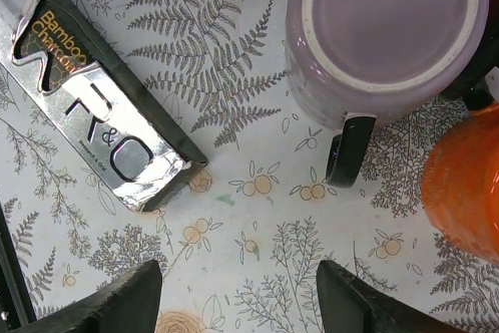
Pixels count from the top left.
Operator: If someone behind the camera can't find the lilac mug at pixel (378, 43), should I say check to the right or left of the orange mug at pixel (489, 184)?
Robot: left
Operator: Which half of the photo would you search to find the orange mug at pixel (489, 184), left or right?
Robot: right
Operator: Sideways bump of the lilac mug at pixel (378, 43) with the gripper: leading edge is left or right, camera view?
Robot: right
